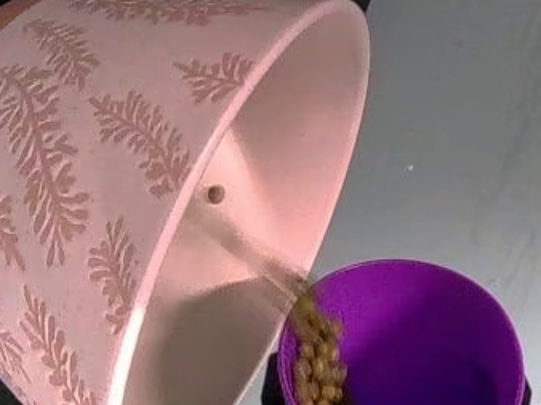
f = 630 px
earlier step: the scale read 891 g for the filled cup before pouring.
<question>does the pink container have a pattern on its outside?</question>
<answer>yes, it does</answer>
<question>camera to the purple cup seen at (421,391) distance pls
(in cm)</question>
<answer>16.9</answer>
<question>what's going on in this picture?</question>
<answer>small tan, bead-like pieces are tumbling between a purple cup and a pale pink container with a leafy pattern, over a grey surface.</answer>
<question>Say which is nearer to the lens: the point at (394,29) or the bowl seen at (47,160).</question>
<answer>bowl seen at (47,160)</answer>
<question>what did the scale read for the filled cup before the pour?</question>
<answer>891 g</answer>
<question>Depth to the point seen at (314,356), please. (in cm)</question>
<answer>16.1</answer>
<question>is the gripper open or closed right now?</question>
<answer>can't tell, the jaws are mostly hidden</answer>
